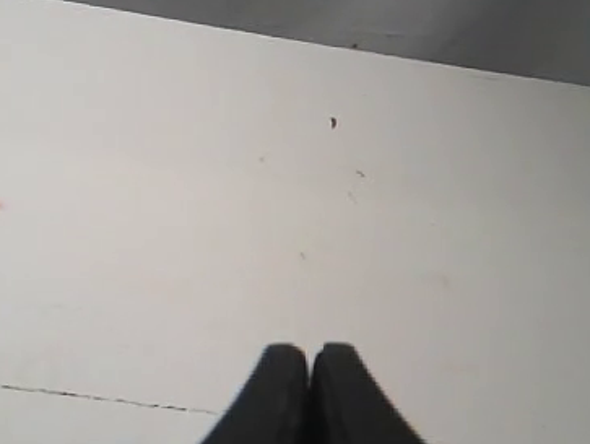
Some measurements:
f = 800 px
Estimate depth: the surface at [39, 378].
13.1 inches.
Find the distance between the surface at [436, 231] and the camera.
18.4 inches.
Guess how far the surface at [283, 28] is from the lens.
36.7 inches.
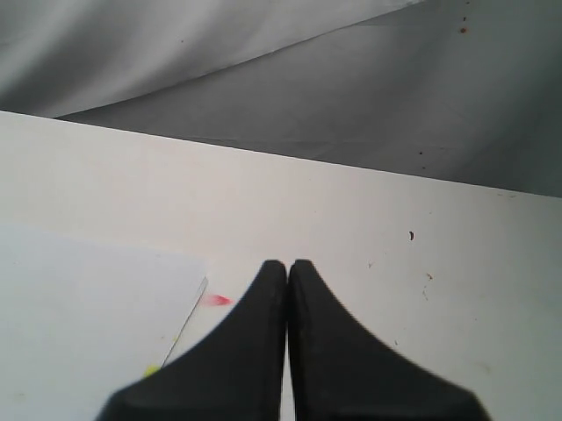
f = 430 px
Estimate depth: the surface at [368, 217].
21.6 inches.
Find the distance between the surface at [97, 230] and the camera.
20.1 inches.
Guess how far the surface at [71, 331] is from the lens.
15.6 inches.
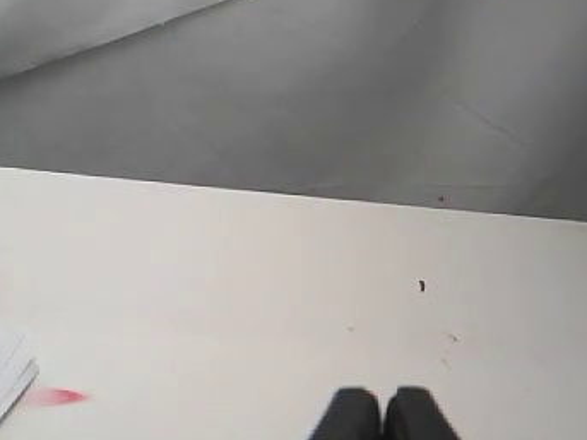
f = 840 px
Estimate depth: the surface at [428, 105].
36.1 inches.
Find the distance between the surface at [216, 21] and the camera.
35.4 inches.
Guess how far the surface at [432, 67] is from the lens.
35.5 inches.
